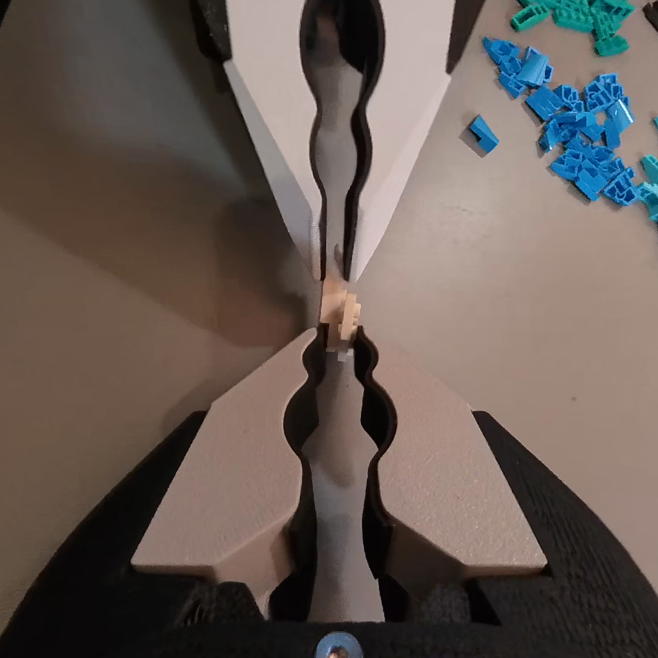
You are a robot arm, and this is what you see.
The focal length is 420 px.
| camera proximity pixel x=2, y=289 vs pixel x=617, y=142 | Pixel x=2, y=289 |
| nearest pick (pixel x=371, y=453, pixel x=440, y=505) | Pixel x=440, y=505 |
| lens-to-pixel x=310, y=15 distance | 12 cm |
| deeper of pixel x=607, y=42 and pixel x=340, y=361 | Pixel x=607, y=42 |
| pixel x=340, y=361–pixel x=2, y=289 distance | 11 cm |
